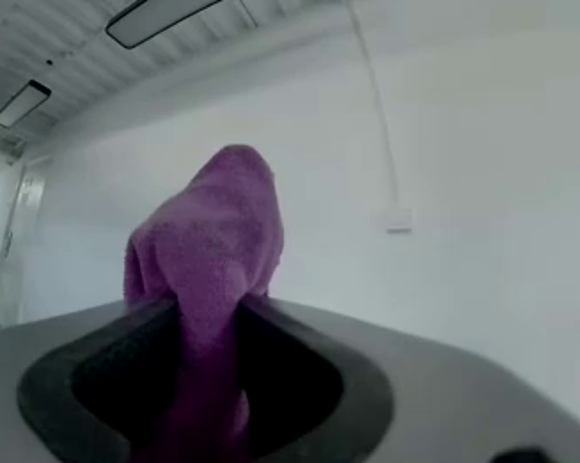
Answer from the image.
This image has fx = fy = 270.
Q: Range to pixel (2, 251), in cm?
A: 216cm
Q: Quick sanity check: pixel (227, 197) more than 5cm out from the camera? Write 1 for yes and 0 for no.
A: 1
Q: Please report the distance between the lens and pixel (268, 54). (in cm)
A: 130cm
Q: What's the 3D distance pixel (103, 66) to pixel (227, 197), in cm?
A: 237cm
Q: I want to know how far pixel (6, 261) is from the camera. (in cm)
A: 207cm
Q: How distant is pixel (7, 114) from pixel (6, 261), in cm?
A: 181cm
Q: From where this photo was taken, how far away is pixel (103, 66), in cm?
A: 150cm
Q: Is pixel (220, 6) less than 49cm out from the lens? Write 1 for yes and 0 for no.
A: 0
